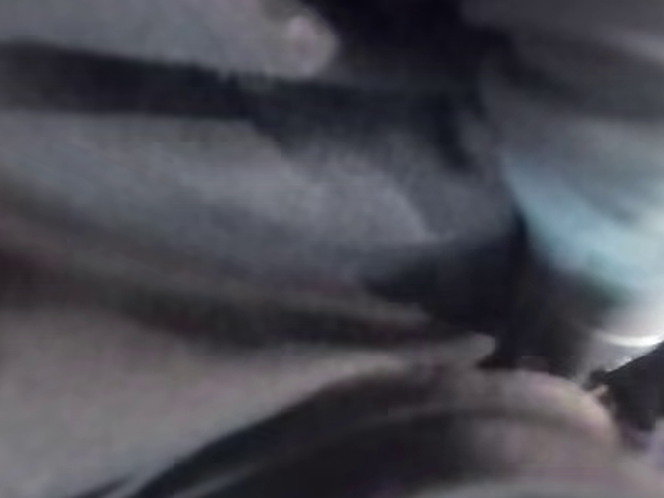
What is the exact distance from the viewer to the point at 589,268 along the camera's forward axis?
0.072 metres

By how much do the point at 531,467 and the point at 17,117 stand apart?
80 millimetres

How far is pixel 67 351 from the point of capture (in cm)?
6.9

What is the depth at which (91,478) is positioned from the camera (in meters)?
0.067

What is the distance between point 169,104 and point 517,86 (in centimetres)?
4.6

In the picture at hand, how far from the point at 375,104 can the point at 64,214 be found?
43 millimetres

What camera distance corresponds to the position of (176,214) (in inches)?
2.86

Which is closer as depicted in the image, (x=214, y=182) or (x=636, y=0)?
(x=636, y=0)

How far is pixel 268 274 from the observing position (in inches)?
3.05

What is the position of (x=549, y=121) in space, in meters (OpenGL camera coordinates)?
(0.027, 0.016, -0.062)

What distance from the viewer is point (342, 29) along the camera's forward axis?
7.2cm

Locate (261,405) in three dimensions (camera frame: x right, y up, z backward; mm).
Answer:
(-9, -21, -71)

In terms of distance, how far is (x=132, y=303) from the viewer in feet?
0.237

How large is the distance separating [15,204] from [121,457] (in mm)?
34

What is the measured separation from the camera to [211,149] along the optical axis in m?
0.074

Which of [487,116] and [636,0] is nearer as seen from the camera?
[636,0]

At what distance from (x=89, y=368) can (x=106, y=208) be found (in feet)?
0.067

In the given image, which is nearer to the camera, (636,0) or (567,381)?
(636,0)

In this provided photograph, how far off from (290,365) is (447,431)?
0.023 m

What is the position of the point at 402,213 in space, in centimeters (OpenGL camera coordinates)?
(1.1, 0.5, -7.7)

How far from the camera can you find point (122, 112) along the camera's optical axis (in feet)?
0.240
